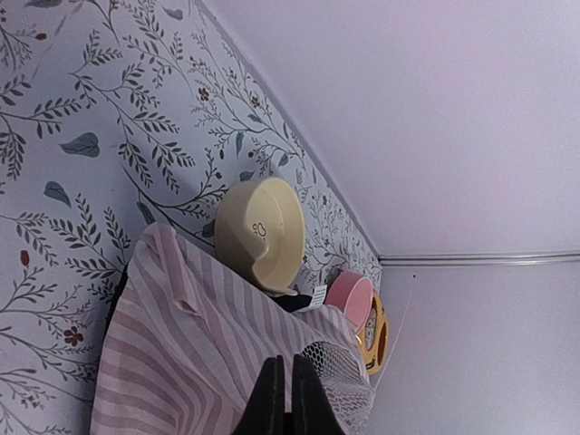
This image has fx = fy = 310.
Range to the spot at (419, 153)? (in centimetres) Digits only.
49
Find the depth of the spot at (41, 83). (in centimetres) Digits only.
15
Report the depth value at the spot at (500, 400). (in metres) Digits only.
0.61
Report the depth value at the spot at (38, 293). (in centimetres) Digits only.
15
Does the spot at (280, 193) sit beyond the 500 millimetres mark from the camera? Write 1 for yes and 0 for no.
0
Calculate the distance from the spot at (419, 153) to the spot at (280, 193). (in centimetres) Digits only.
27
